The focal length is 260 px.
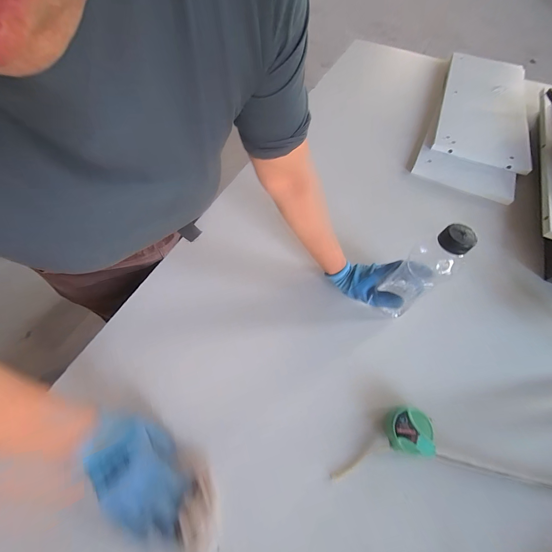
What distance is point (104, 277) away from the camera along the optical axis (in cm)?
56.1

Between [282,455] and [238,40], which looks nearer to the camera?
[238,40]

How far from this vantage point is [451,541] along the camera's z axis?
340mm

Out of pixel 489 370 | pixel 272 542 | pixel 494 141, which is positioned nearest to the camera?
pixel 272 542

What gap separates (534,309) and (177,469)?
28.48 inches

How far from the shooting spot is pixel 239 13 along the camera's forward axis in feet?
0.60

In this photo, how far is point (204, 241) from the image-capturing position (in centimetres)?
59.1

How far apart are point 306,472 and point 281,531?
82mm

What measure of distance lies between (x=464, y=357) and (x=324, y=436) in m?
0.38

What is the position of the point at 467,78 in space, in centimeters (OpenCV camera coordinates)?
(72.2, -74.4, 96.5)

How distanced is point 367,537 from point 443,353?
16.45 inches

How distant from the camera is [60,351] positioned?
51.48 inches

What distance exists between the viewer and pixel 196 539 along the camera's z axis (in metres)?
0.31

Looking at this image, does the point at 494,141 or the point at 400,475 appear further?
the point at 494,141

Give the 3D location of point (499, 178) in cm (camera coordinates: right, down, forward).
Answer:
(60.4, -26.2, 69.1)

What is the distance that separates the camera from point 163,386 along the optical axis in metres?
0.47

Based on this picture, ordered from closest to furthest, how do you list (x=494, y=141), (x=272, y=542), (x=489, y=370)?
(x=272, y=542), (x=489, y=370), (x=494, y=141)

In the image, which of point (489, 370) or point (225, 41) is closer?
point (225, 41)

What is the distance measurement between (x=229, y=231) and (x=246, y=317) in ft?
0.67

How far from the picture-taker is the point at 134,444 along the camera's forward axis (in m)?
0.35

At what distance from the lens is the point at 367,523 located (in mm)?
366

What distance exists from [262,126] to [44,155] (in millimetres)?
217

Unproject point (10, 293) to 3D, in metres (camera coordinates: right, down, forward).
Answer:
(-1.287, 0.085, 1.240)
